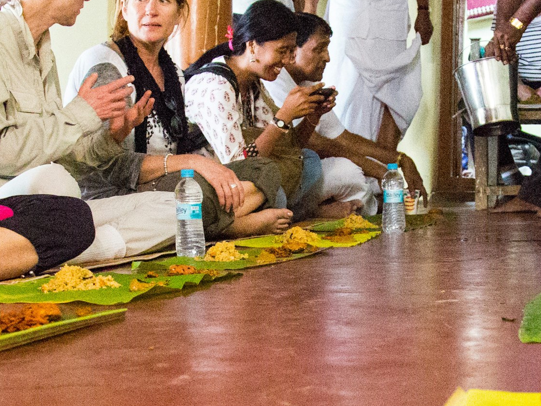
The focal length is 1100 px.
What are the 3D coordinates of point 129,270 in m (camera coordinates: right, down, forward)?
(-0.38, 0.18, 3.02)

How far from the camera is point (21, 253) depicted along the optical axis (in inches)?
109

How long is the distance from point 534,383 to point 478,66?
4.16 metres

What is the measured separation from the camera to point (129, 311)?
2.34 meters

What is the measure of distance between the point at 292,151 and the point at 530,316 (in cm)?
256

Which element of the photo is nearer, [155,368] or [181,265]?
[155,368]

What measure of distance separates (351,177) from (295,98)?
990mm

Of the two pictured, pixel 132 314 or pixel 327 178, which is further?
pixel 327 178

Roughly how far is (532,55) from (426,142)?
1.76m

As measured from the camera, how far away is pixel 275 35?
4.37 m

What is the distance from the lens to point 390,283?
277 cm

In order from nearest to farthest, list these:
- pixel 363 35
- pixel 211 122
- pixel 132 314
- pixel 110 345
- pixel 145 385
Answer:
pixel 145 385 → pixel 110 345 → pixel 132 314 → pixel 211 122 → pixel 363 35

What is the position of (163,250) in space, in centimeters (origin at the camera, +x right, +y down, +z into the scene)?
(-33, 15, 350)

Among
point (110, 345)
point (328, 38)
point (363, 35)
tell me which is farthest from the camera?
point (363, 35)

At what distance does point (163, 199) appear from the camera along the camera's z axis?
3.43 m

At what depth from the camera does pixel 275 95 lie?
5364 mm

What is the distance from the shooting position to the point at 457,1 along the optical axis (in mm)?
7212

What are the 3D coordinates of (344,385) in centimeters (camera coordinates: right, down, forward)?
(11, 26, 162)

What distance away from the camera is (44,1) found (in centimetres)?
344

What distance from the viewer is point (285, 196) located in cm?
452

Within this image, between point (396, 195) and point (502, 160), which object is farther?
point (502, 160)

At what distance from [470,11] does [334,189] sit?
2594 mm

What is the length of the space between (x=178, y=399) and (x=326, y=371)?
10.8 inches
